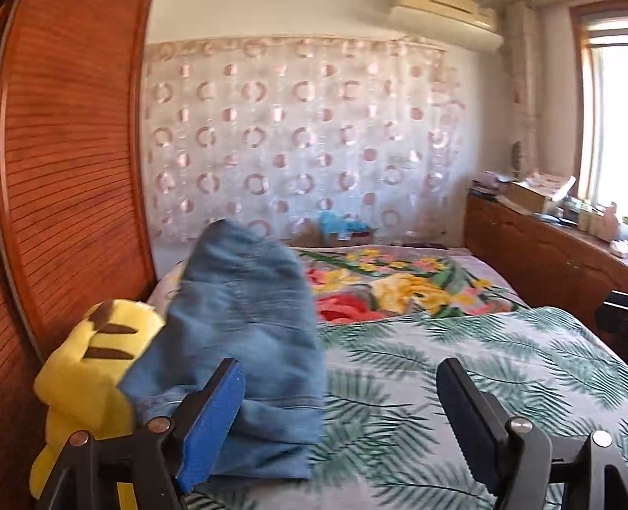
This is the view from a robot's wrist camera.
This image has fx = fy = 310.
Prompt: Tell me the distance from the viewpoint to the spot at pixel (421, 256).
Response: About 1.3 m

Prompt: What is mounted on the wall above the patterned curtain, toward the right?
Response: An air conditioner

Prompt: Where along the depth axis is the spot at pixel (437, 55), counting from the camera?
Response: About 1.7 m

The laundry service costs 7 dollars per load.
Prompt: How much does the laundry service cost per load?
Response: The laundry service costs 7 dollars per load.

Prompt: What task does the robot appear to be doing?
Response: It seems to be handling or folding a piece of denim clothing on a bed.

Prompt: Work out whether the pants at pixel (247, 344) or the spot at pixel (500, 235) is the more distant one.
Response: The spot at pixel (500, 235)

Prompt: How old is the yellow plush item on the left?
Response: Can't tell from the photo

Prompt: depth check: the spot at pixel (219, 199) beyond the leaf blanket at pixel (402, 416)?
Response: Yes

